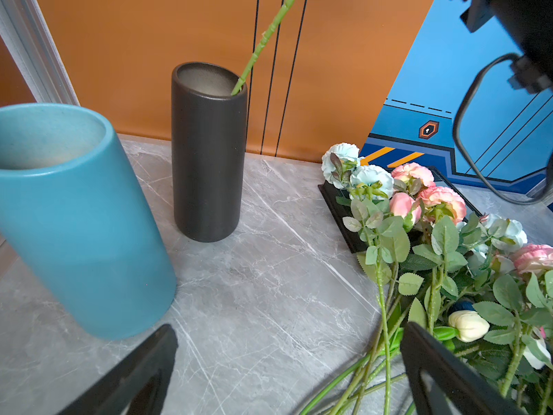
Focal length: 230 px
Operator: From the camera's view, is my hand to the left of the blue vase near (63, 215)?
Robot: nope
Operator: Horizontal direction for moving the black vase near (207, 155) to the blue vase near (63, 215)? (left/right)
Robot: left
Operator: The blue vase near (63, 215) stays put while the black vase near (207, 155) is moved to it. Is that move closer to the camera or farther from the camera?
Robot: closer
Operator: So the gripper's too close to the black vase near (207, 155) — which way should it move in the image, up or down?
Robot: down
